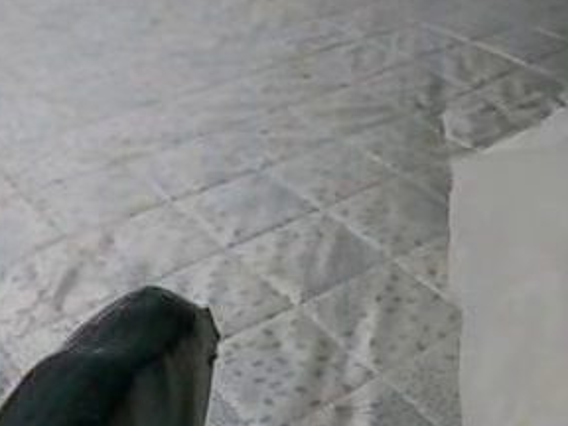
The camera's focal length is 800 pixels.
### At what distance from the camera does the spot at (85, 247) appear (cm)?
72.5 centimeters

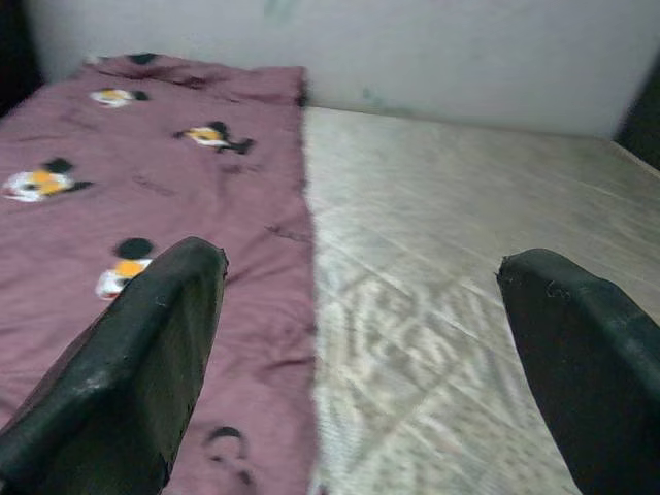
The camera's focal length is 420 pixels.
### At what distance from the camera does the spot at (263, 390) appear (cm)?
44.9 centimeters

